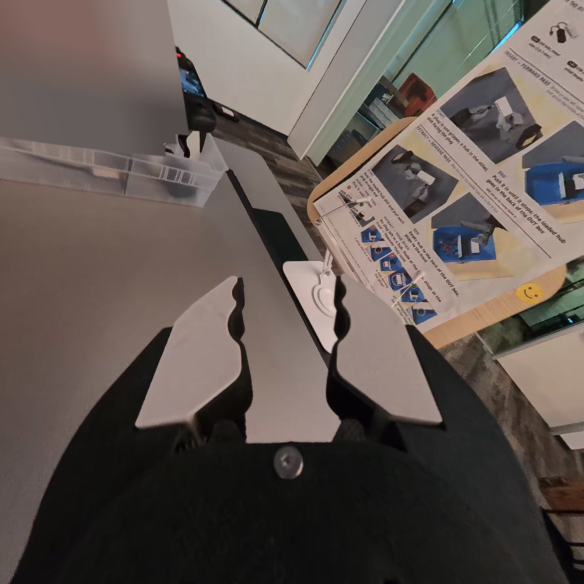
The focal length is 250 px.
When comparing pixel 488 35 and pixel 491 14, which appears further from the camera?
pixel 488 35

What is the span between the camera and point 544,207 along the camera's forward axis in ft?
0.974

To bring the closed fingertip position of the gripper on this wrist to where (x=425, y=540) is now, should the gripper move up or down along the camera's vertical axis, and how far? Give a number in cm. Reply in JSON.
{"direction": "down", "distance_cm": 4.8}

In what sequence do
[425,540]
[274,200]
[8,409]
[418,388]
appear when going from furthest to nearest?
[274,200], [8,409], [418,388], [425,540]

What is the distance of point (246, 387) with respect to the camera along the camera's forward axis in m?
0.075

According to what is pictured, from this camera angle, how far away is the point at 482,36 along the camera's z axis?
3.486 meters

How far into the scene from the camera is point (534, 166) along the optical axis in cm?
30.5

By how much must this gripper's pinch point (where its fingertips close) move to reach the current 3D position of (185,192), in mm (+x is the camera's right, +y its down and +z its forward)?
(-190, -171, 294)

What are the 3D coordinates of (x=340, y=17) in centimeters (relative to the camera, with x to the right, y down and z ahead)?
(49.2, -277.1, 247.0)

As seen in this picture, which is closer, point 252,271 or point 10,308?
point 10,308

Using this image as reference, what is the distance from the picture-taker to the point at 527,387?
9.915 ft

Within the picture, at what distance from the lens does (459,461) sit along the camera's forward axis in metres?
0.054

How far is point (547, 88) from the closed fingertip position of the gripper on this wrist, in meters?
0.430

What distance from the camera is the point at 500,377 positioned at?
295.5 cm

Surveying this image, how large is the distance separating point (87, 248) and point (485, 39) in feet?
18.805

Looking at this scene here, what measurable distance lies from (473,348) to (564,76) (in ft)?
11.315

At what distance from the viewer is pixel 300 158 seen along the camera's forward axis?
10.637ft

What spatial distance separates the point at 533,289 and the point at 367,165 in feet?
0.966

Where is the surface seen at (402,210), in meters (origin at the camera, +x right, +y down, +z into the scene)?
(0.172, -0.128, 0.383)

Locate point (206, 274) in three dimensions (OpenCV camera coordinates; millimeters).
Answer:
(-143, -29, 407)

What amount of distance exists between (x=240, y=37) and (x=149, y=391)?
10.683 ft

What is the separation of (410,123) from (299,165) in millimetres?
3038

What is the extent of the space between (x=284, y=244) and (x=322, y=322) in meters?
0.212

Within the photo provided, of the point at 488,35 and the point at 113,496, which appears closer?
the point at 113,496

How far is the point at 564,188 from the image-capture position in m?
0.289

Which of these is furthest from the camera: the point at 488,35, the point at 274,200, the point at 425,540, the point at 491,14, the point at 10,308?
the point at 488,35

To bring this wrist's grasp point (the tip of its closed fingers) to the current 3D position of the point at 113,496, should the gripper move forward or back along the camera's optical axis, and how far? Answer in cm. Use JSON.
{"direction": "back", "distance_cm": 9.6}
